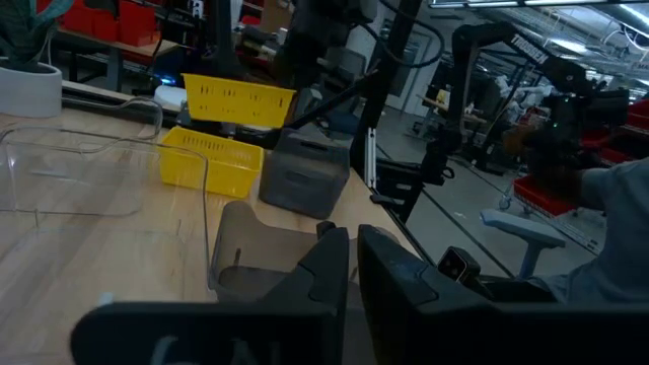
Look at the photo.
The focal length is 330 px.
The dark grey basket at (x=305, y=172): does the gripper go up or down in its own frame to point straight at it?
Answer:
Down
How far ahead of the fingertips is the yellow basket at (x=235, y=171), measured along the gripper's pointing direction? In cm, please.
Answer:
37.2 cm
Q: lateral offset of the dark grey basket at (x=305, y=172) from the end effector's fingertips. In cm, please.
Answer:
Left by 4.5 cm
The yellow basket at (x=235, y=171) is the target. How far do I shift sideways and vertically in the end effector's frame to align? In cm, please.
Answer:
Left by 14.8 cm; down by 9.3 cm
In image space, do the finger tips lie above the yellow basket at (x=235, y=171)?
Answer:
No
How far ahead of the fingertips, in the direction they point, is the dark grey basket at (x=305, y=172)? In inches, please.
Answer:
15.2 in
